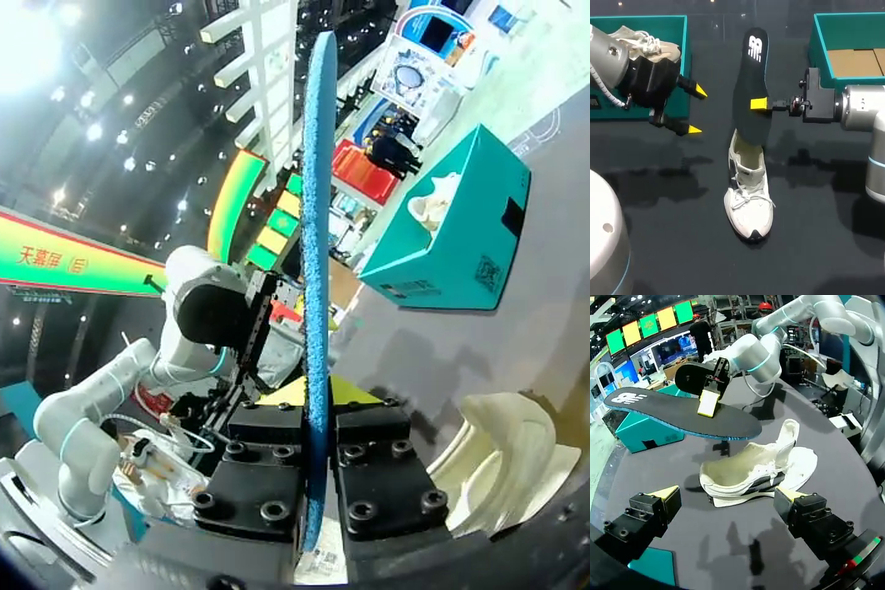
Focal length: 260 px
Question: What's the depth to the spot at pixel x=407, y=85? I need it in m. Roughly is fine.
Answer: 4.6 m

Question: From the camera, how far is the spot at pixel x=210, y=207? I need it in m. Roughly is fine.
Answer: 7.3 m

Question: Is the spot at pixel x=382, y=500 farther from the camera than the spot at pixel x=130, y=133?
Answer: no

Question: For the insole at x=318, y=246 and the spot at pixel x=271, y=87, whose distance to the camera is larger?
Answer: the spot at pixel x=271, y=87

